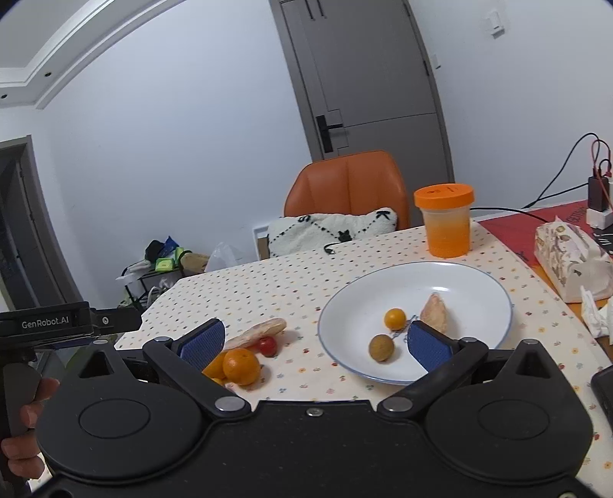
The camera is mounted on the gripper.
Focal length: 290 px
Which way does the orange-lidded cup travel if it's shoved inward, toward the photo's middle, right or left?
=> left
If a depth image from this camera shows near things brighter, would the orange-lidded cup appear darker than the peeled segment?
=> yes
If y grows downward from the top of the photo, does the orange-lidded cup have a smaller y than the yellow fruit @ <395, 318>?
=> yes
